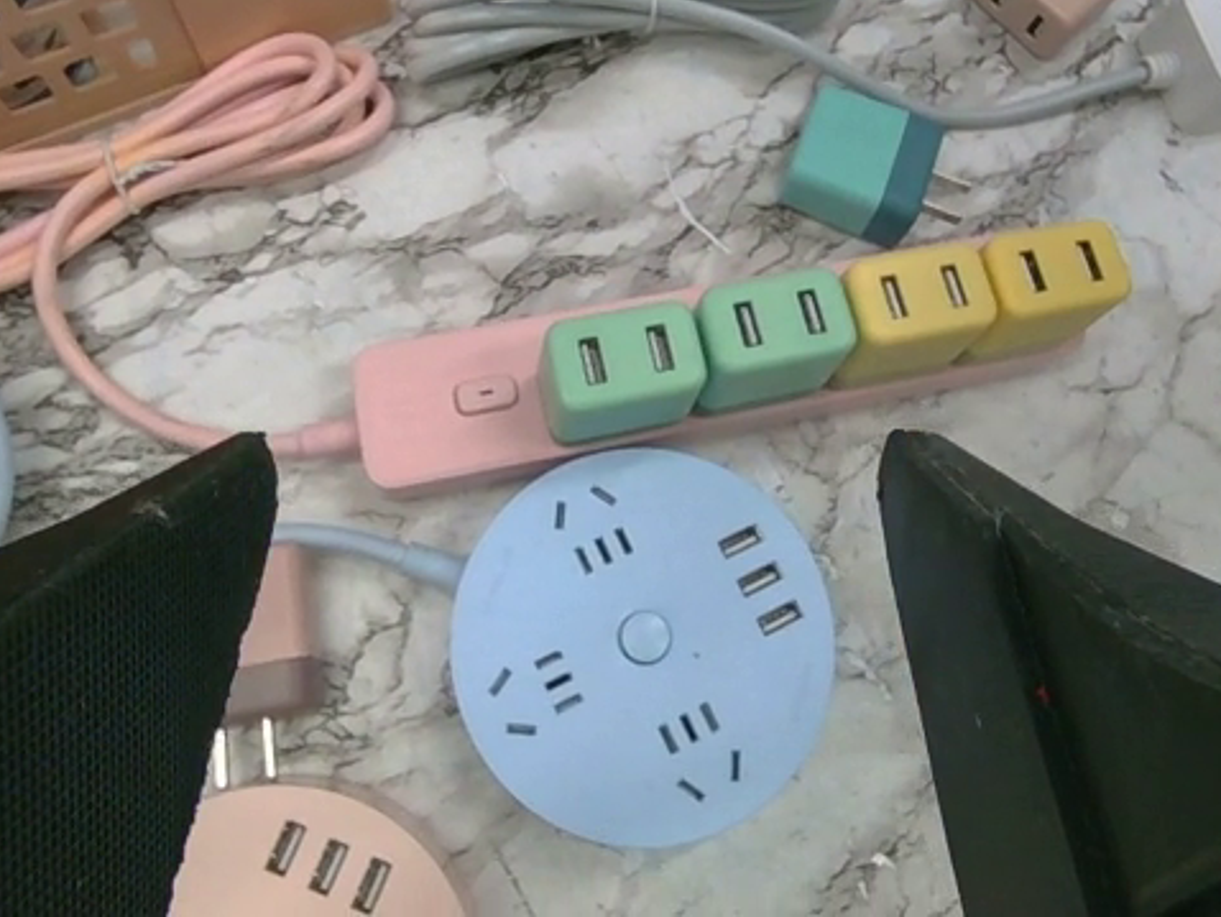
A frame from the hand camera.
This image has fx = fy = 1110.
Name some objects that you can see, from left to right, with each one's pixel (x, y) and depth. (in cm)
1. pink power strip: [450, 409], 32.3 cm
2. green power adapter: [634, 369], 28.5 cm
3. blue round power strip: [644, 647], 30.5 cm
4. green power adapter: [782, 335], 29.3 cm
5. teal power adapter: [862, 167], 36.8 cm
6. yellow power adapter: [915, 310], 30.0 cm
7. yellow power adapter: [1048, 284], 30.8 cm

